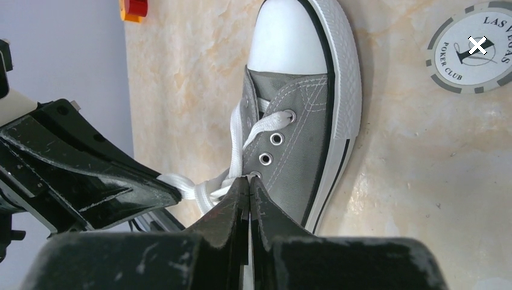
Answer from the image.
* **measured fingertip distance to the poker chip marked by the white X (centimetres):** 12.9
